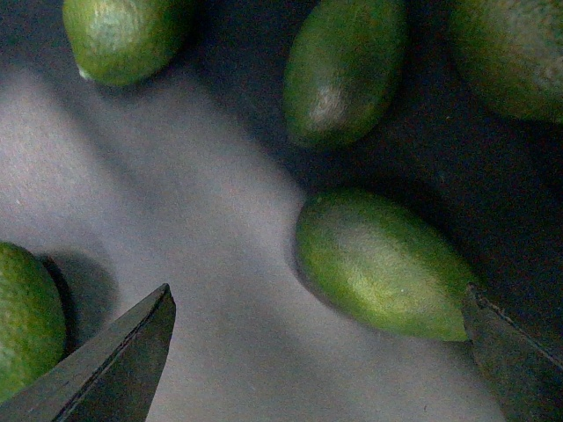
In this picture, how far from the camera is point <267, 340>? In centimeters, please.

The range from the camera to point <267, 340> is 17.9 cm.

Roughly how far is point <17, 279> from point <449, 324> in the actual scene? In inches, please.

The distance of point <17, 279> from point <449, 324> is about 7.6 in.

